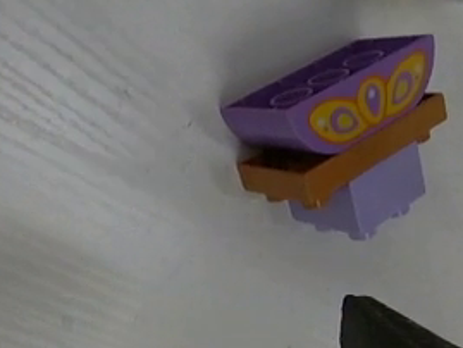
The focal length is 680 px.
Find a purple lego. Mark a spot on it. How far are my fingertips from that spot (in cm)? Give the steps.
Where the fingertips would meet: pixel (145, 310), depth: about 14.9 cm
Purple lego: pixel (382, 193), depth: about 21.0 cm
Ahead = object depth - fingertip depth = 21.0 - 14.9 = 6.1 cm
Right of the fingertips: about 7.2 cm
Down from the fingertips: about -3.0 cm
Total distance = sqrt(ahead^2 + right^2 + down^2) = sqrt(6.1^2 + 7.2^2 + (-3.0)^2) = 9.9 cm
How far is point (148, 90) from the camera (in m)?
0.196
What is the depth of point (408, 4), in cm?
24.5
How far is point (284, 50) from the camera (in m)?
0.219
